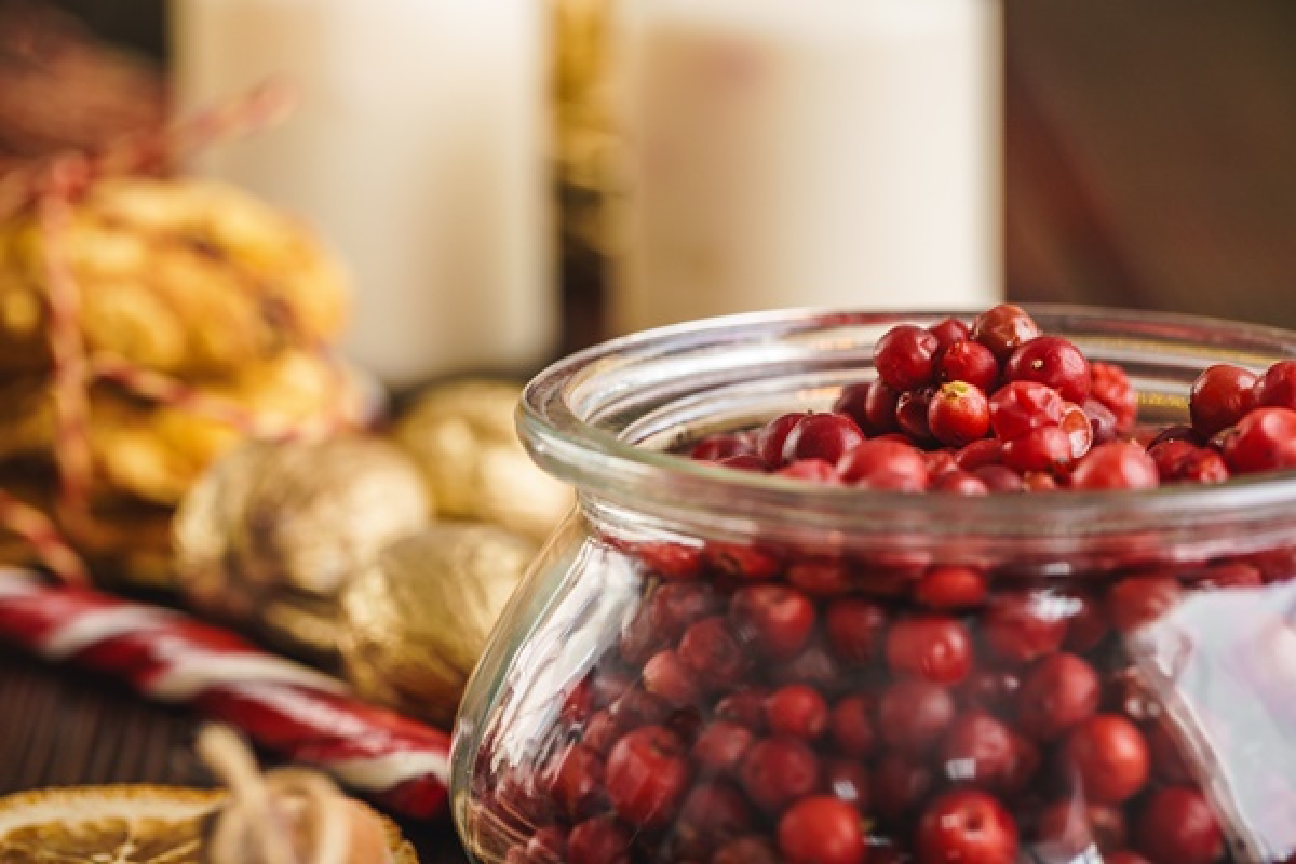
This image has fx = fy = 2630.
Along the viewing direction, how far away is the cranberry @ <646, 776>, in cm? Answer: 29.5
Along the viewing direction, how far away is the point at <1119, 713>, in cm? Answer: 28.6
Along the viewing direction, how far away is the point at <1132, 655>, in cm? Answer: 28.8
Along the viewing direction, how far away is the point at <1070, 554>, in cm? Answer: 28.6
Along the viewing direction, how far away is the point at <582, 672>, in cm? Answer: 31.1
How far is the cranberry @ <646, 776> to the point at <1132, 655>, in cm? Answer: 5.5
